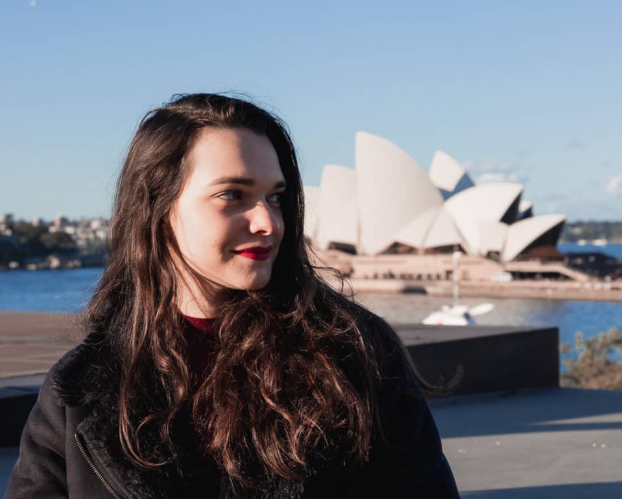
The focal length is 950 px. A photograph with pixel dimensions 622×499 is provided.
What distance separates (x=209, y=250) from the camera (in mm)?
1222

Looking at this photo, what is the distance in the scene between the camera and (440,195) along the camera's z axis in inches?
1818

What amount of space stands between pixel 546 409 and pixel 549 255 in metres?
49.0

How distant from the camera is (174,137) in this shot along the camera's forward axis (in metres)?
1.24

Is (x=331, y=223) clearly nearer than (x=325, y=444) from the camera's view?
No

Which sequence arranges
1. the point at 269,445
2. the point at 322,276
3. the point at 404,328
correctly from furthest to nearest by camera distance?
the point at 404,328 → the point at 322,276 → the point at 269,445

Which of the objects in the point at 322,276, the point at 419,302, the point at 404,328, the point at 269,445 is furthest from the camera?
the point at 419,302

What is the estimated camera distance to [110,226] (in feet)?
4.53

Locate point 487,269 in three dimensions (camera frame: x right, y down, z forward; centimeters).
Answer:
(941, 107, 5065)

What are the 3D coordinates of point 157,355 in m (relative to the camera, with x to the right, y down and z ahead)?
(-0.19, 0.13, 1.20)

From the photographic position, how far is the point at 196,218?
4.03 feet

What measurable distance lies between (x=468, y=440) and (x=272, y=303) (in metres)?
2.66

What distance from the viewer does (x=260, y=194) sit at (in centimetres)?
122

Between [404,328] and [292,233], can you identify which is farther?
[404,328]

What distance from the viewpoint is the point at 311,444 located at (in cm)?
116

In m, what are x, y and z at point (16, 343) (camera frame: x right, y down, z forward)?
(-1.61, 0.51, 5.20)

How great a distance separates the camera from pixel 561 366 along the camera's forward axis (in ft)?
52.1

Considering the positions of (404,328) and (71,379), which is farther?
(404,328)

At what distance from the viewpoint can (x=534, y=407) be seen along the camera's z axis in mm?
4661

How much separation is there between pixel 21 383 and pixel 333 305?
8.61 ft

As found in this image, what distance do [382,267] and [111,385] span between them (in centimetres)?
5143

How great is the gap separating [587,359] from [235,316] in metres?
11.1

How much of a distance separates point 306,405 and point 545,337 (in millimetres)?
4526
